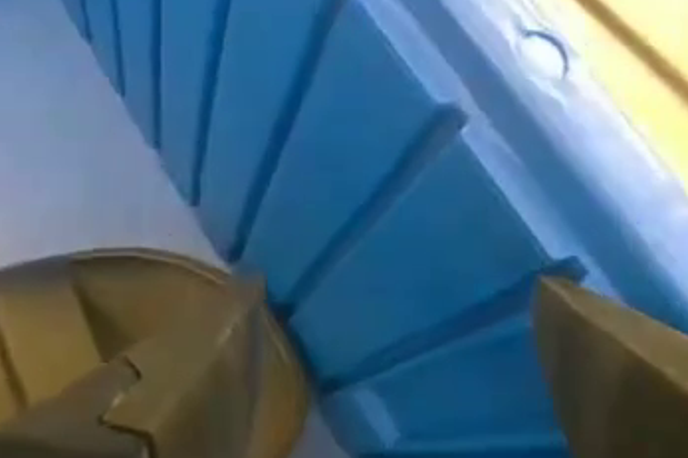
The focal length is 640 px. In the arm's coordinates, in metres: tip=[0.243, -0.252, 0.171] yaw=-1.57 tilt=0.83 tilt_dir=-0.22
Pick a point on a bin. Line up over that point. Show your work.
Bin: pixel (492, 165)
Where the gripper would land: (253, 430)
Error right in the image: about 0.016 m
Error up in the image: about 0.026 m
Image right, in the arm's axes = (cos(yaw), sin(yaw)) = (cos(-1.57), sin(-1.57)) = (0.001, -1.000)
Image up, in the arm's axes = (-sin(yaw), cos(yaw)) = (1.000, 0.001)
Move = error right * image right + error up * image up = 0.016 * (0.001, -1.000) + 0.026 * (1.000, 0.001) = (0.026, -0.016) m
Target = tip + move = (0.243, -0.252) + (0.026, -0.016) = (0.269, -0.268) m
Distance to move = sqrt(0.026^2 + (-0.016)^2) = 0.031 m
Lined up to begin with (within 0.02 m)? 0.031 >= 0.02, so no
